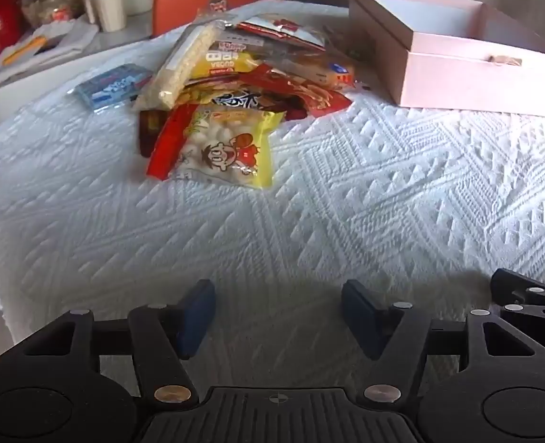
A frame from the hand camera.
1. So how far away from us is point 7,122 in this picture, in centimetres? Just the number.
29.5
2. what depth is point 254,121 at
(in centimetres) Just the number.
22.3
3. farther from camera: point 299,219 than point 451,51? Return a boolean.
false
4. Let me know the depth of point 434,260. (in centimetres) Just the number.
17.7
